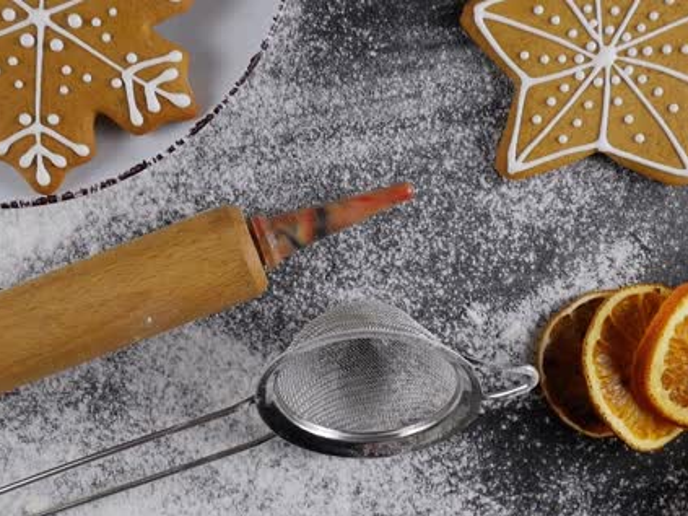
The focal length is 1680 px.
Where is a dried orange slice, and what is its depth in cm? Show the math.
Pixel: (618, 367)
Opposite edges: (618, 292), (633, 448)
Size in the image = sqrt((633 - 618)^2 + (448 - 292)^2) = 157 px
Real size ≈ 5.7 cm
Depth = focal length * real size / size in the image = 1680 * 5.7 / 157 = 61.0 cm
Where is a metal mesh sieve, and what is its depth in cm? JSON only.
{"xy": [329, 399], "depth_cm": 60.6}
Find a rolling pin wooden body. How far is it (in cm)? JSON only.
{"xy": [69, 318], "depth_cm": 56.8}
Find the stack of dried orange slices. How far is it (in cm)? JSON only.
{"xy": [654, 363], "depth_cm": 58.5}
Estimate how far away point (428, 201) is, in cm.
62.1
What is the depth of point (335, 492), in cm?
62.6
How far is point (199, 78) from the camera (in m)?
0.577
